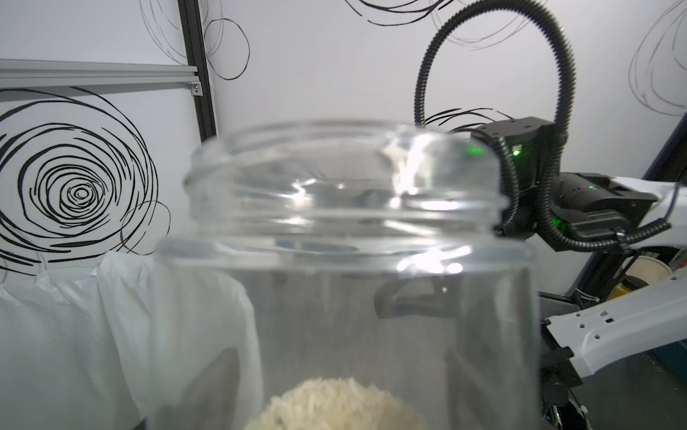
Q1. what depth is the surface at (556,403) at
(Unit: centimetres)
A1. Depth: 35.6 cm.

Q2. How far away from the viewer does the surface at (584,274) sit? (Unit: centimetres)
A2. Estimated at 60.8 cm.

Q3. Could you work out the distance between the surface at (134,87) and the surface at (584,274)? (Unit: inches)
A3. About 41.6 in, straight-line.

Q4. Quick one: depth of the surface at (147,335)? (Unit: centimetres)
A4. That's 22.7 cm.

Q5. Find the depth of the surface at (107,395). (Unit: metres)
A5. The surface at (107,395) sits about 0.244 m away.

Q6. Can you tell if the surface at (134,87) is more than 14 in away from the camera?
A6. yes

